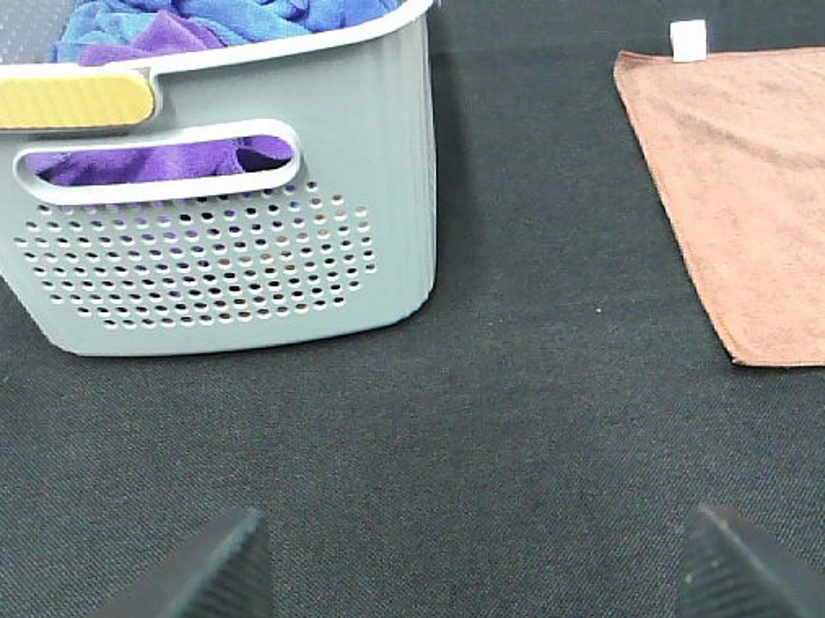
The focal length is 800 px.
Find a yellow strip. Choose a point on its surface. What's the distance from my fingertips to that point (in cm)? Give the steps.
Where the fingertips would meet: at (473, 565), depth ≈ 12.1 cm
Yellow strip: at (88, 98), depth ≈ 32.1 cm
Ahead = object depth − fingertip depth = 32.1 − 12.1 = 20.0 cm
Right of the fingertips ≈ -15.3 cm
Down from the fingertips ≈ -13.3 cm
Straight-line distance = √(ahead² + right² + down²) = √(20.0² + (-15.3)² + (-13.3)²) = 28.5 cm
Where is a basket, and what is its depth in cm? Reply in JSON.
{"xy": [305, 251], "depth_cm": 41.4}
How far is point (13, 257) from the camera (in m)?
0.400
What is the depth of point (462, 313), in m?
0.485
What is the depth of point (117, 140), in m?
0.344
